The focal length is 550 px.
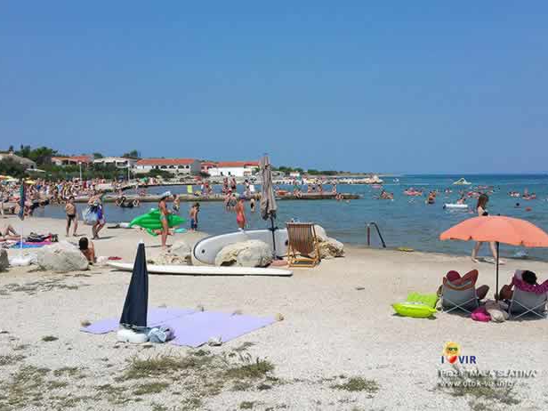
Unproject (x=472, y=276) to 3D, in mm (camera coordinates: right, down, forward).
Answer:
(2617, 932, 7349)

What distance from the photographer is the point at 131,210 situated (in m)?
40.0

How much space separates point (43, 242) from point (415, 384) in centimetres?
1296

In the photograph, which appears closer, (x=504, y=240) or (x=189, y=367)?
(x=189, y=367)

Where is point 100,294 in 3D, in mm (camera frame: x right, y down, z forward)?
(-2707, 1392, 8544)

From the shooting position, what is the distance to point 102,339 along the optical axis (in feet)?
19.9

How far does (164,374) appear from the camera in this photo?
4981mm

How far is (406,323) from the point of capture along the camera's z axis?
679 centimetres

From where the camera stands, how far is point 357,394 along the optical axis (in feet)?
14.7

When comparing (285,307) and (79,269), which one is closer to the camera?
(285,307)

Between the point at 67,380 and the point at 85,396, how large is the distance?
1.49 feet

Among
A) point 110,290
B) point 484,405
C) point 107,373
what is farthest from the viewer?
point 110,290

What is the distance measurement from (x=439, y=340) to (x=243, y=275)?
486cm

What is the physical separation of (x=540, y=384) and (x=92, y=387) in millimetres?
3782

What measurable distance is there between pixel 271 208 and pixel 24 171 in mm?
70575

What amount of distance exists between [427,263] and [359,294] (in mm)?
4358

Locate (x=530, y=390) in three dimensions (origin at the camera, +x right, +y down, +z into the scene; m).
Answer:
(2.09, 1.51, 4.55)

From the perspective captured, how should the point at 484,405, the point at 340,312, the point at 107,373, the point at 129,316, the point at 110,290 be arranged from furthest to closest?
1. the point at 110,290
2. the point at 340,312
3. the point at 129,316
4. the point at 107,373
5. the point at 484,405

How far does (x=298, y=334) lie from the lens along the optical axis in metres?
6.29

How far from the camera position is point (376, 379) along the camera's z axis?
190 inches

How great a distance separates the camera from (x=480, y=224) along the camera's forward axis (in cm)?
722

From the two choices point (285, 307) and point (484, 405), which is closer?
point (484, 405)

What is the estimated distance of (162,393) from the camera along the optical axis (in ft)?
14.9
